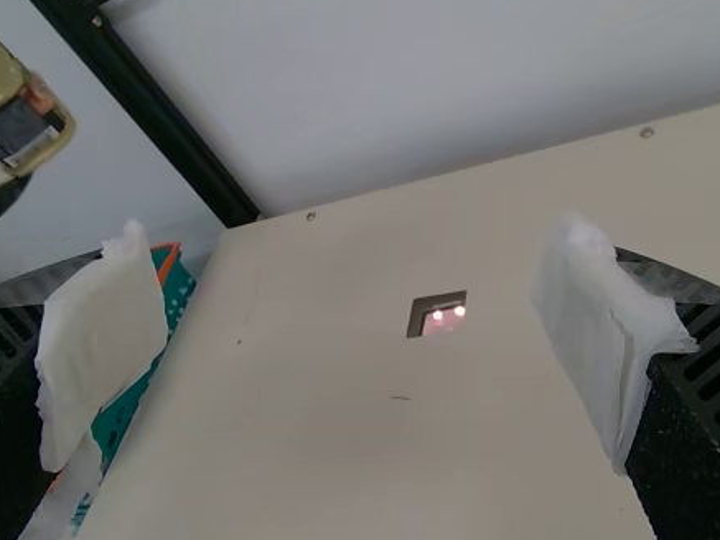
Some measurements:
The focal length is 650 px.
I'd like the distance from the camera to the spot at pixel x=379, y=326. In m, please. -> Along the camera's viewing axis, the spot at pixel x=379, y=326 is 0.688 m out.
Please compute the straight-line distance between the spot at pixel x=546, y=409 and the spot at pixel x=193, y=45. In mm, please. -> The distance from the spot at pixel x=546, y=409 to the spot at pixel x=193, y=45 is 606 mm.
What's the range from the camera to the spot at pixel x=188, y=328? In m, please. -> The z-distance from the camera to the spot at pixel x=188, y=328 is 0.856 m.
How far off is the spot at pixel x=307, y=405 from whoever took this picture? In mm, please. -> The spot at pixel x=307, y=405 lies at roughly 666 mm from the camera.
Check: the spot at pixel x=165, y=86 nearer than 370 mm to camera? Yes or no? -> No
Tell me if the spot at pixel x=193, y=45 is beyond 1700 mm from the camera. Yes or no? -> No
